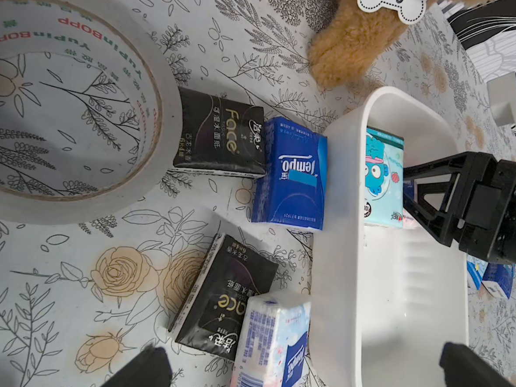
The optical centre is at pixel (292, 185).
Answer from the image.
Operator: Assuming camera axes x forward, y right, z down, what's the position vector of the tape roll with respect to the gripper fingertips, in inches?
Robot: (2.2, -5.5, -3.6)
